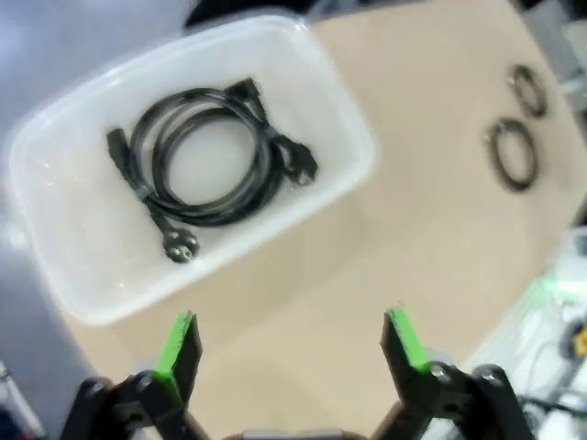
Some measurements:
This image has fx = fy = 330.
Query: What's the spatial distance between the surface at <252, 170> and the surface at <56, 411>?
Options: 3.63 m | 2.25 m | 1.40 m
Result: 1.40 m
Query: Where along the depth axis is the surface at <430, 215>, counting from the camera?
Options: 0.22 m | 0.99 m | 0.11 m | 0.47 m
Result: 0.47 m
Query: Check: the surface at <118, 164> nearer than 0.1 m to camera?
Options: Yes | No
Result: No
